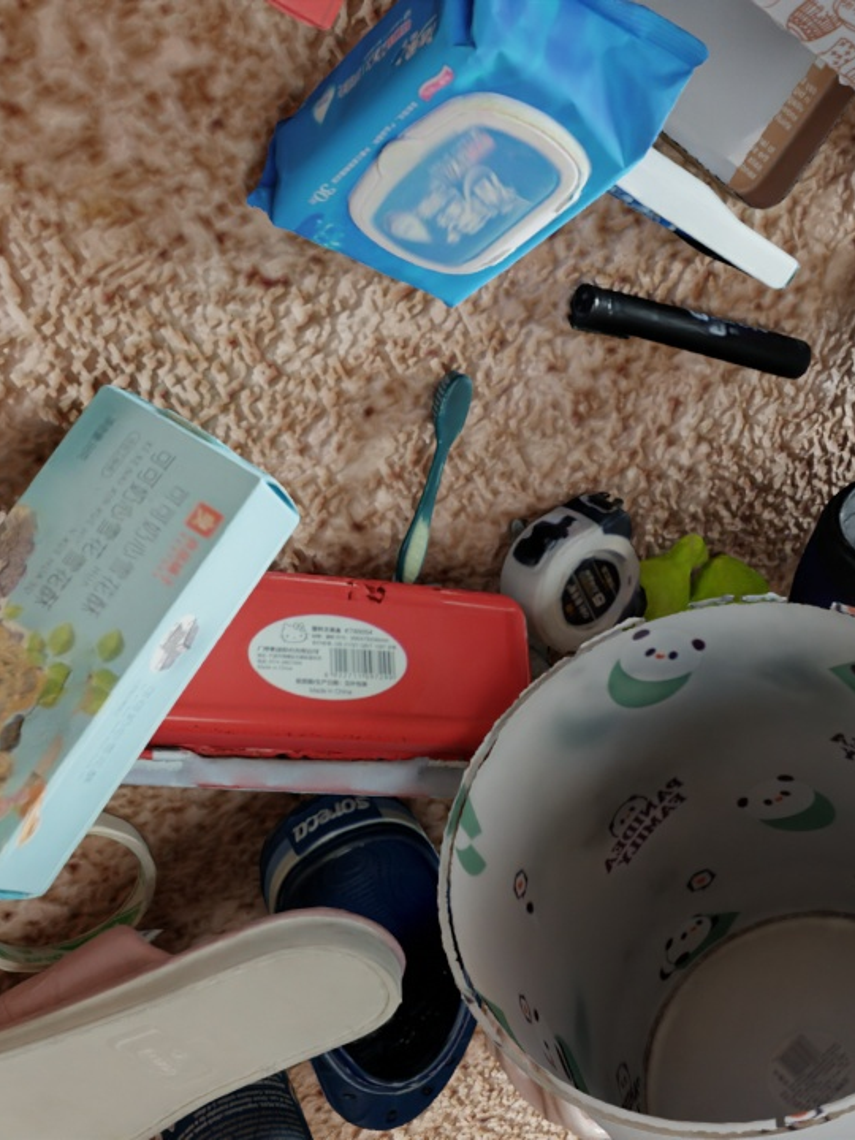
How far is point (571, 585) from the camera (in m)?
0.670
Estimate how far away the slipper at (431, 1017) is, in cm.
73.6
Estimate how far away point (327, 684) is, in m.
0.586
